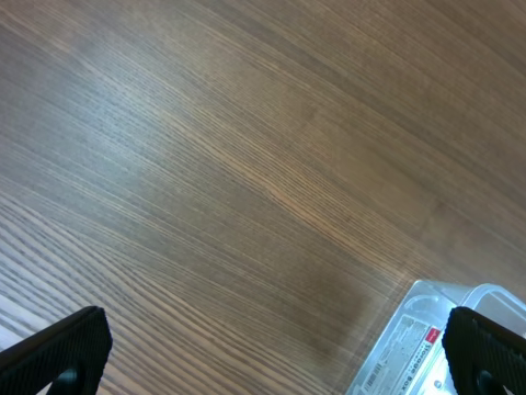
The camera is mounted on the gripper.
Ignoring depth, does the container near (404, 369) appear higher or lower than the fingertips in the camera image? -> lower
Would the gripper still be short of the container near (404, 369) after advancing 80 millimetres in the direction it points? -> yes
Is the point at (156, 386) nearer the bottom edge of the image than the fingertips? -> yes
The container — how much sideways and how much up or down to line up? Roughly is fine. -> right: 95 millimetres; down: 162 millimetres
